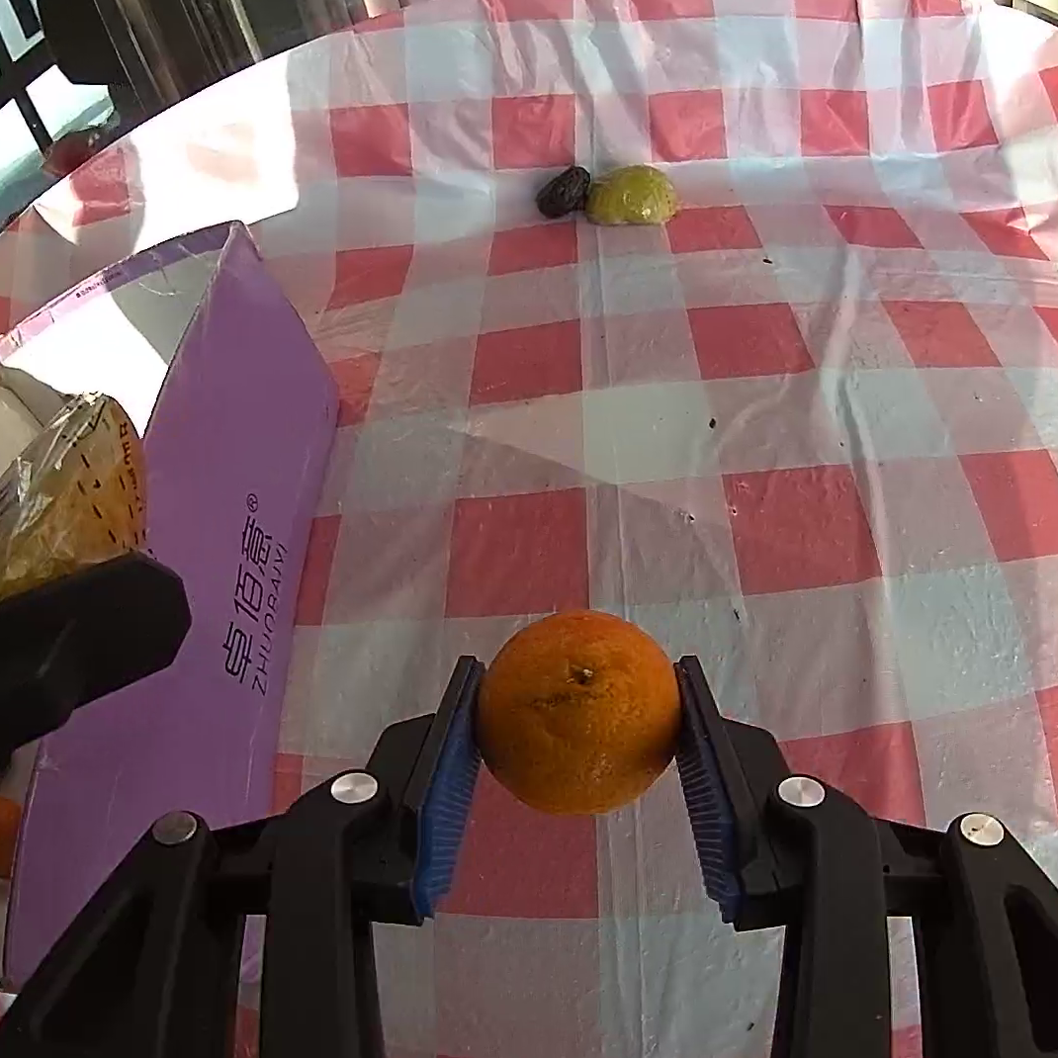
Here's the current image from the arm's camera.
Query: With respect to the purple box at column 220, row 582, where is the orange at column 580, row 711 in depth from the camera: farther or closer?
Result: Closer.
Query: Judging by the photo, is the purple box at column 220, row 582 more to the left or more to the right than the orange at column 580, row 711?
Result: Left.
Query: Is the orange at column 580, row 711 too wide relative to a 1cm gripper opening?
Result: Yes.
